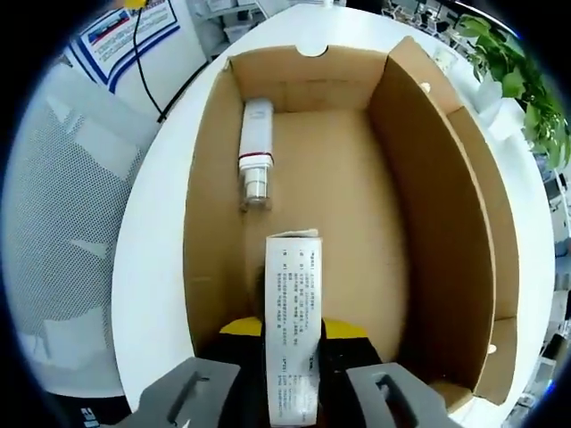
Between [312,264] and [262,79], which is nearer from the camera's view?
[312,264]

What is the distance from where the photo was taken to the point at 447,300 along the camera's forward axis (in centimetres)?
9.6

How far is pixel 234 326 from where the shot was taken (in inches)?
3.38

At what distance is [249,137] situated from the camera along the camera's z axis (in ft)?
0.48

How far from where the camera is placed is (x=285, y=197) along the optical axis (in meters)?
0.16

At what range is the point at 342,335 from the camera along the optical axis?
3.15 inches

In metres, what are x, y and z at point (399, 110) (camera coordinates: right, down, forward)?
(0.097, -0.110, 0.128)

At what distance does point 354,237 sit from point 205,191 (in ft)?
0.39

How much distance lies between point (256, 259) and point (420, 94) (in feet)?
0.63

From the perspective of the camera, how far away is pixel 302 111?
185 mm

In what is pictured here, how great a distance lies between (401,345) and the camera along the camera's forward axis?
0.13 m

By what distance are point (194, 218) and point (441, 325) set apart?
0.18 metres

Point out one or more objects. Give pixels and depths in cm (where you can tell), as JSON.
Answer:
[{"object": "white tube", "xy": [253, 152], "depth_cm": 14.3}, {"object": "grey mesh chair", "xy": [62, 223]}, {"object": "white printed packet", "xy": [293, 303], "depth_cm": 8.5}, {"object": "box", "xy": [207, 223], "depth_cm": 8.9}, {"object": "black cable", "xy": [140, 71]}]

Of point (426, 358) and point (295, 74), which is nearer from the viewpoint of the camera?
point (426, 358)

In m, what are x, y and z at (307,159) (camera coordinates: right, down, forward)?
(0.013, -0.067, 0.170)

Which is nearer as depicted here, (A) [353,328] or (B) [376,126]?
(A) [353,328]

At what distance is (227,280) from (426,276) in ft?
0.49

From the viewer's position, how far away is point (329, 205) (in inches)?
6.27
